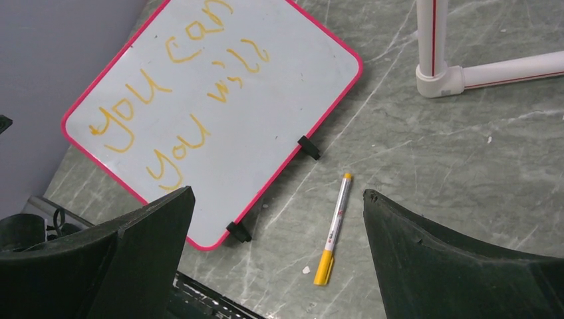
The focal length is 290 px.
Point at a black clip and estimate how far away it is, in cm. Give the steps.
Pixel: (310, 149)
Edges: (299, 139), (319, 158)
Size in the image = sqrt((319 - 299)^2 + (158 - 139)^2) = 28 px
Physical size ≈ 3.7 cm
Depth = focal length * physical size / size in the image = 290 * 3.7 / 28 = 38.3 cm
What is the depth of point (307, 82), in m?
0.40
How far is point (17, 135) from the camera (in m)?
0.64
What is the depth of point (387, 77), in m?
0.41
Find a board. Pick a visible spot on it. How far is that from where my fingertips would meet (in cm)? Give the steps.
Where the fingertips would meet: pixel (276, 194), depth ≈ 14.9 cm
Board: pixel (229, 76), depth ≈ 40.0 cm
Ahead = object depth - fingertip depth = 40.0 - 14.9 = 25.1 cm
Right of the fingertips ≈ -7.4 cm
Down from the fingertips ≈ -13.2 cm
Straight-line distance = sqrt(ahead^2 + right^2 + down^2) = sqrt(25.1^2 + (-7.4)^2 + (-13.2)^2) = 29.3 cm
